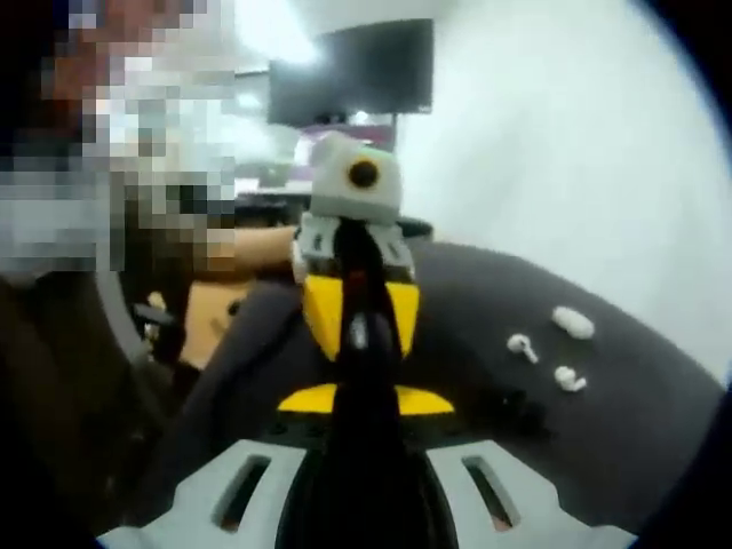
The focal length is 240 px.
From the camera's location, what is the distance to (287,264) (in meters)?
0.291

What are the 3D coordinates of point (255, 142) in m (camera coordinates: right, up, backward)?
(-1.163, 1.411, -2.072)

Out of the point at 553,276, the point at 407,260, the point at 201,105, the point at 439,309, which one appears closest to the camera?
the point at 407,260

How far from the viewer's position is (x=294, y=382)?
0.407 ft

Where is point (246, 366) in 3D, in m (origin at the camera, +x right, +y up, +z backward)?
(-0.073, -0.055, -0.128)

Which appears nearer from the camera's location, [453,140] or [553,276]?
[553,276]

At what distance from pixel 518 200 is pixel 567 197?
0.221m

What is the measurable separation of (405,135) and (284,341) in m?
2.090

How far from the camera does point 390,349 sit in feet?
0.355

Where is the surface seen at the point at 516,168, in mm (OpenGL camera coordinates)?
(529, 380, -672)

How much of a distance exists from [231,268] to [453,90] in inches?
54.58

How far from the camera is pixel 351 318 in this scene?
11.6 centimetres

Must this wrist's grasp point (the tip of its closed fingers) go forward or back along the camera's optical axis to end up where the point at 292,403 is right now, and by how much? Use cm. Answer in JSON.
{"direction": "back", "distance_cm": 4.4}

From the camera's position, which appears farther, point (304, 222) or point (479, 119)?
point (479, 119)

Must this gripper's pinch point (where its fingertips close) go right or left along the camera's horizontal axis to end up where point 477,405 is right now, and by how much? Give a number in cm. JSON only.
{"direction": "right", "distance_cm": 5.4}

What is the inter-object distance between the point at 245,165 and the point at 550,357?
8.959 feet

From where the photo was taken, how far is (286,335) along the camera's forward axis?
168mm

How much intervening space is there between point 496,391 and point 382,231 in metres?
0.153

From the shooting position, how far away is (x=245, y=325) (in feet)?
0.566

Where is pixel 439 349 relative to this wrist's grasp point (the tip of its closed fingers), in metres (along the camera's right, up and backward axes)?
(0.045, 0.000, -0.045)

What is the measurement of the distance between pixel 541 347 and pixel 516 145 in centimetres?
79.7

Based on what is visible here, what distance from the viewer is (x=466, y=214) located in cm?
103.2

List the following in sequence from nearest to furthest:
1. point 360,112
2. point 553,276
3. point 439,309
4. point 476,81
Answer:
point 439,309 < point 553,276 < point 360,112 < point 476,81

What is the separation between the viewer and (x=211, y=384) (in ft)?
0.348

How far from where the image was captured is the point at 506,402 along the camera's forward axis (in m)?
0.116

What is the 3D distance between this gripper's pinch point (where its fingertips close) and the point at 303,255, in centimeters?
8.9

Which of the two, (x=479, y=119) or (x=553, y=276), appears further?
(x=479, y=119)
